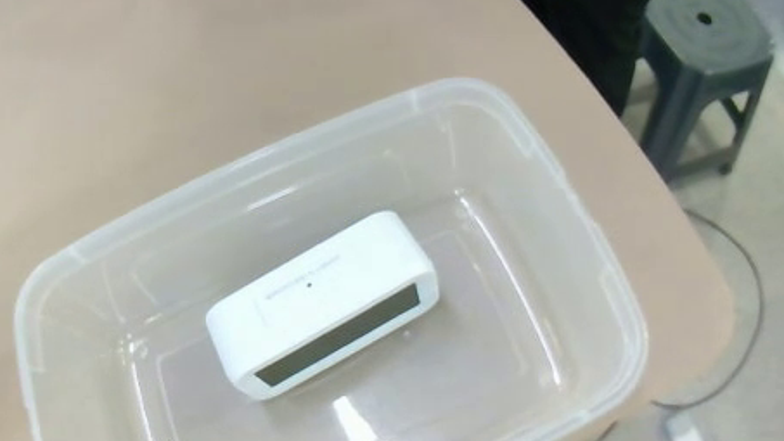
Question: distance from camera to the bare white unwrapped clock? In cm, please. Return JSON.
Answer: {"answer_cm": 35.2}

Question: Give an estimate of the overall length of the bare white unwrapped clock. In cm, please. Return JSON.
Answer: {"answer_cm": 13.3}

